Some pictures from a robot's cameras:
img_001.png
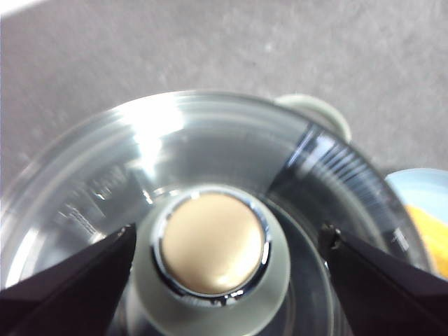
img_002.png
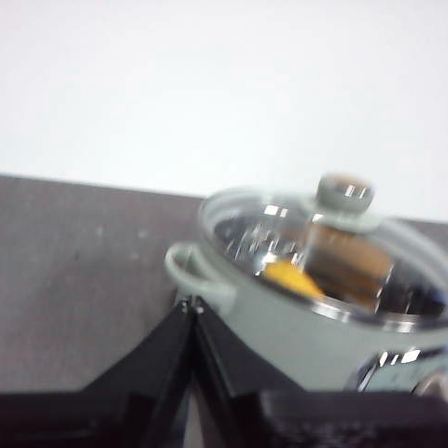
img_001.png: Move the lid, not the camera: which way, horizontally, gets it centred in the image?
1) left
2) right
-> 2
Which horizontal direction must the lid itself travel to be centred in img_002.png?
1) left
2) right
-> 1
